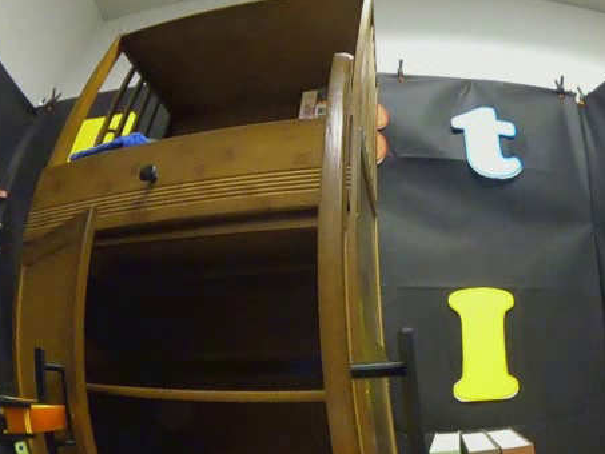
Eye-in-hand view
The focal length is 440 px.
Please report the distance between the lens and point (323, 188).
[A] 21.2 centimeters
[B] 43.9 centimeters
A
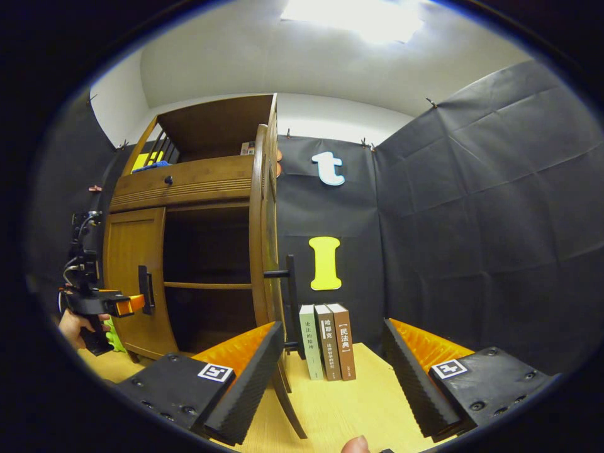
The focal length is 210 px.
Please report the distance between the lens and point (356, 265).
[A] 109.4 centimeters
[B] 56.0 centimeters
A
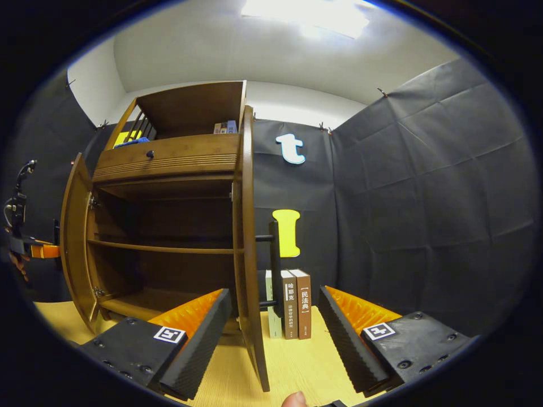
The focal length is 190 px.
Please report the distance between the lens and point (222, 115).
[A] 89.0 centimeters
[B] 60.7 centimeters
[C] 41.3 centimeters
A
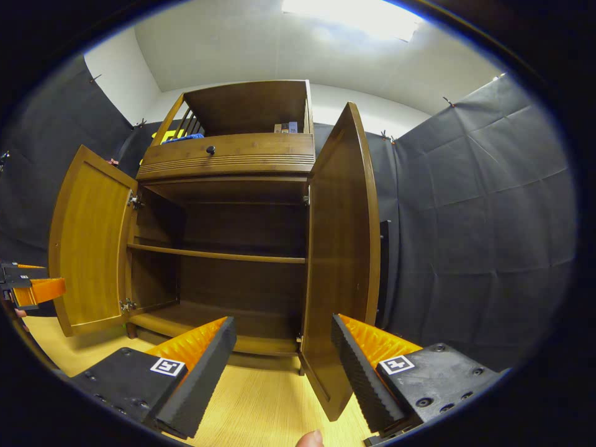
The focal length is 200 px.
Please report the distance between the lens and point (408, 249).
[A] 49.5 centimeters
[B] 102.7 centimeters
B
